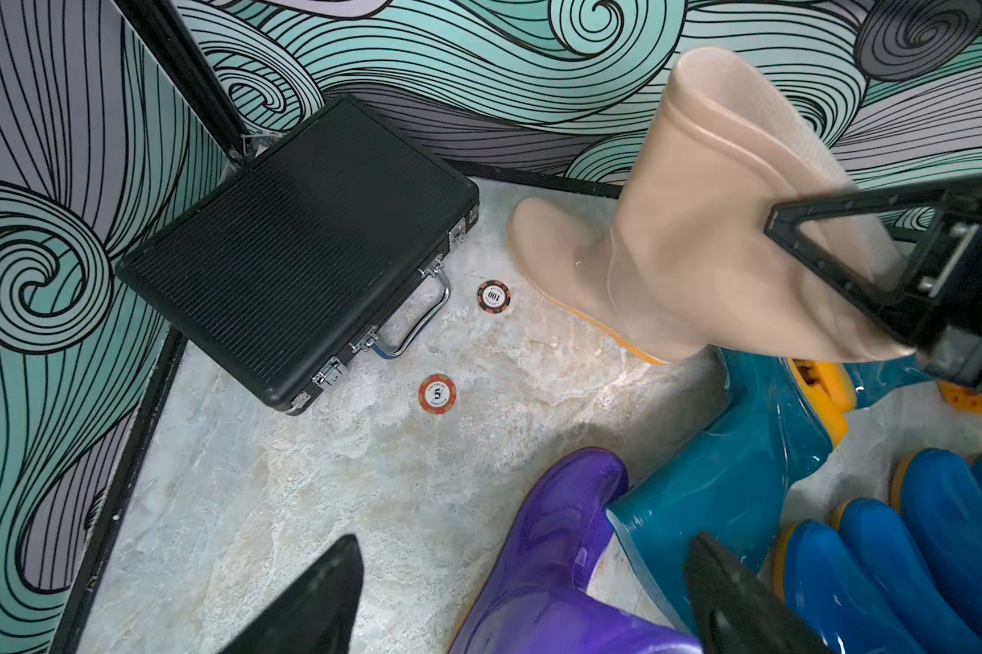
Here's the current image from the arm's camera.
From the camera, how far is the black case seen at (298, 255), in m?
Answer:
The black case seen at (298, 255) sits about 0.385 m away.
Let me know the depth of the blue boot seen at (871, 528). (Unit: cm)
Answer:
Looks like 39.9 cm.
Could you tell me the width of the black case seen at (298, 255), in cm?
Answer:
Best guess: 29.0 cm.
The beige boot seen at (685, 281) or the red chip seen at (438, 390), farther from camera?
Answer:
The red chip is further.
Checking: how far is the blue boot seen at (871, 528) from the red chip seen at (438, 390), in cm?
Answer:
Estimated: 47.5 cm.
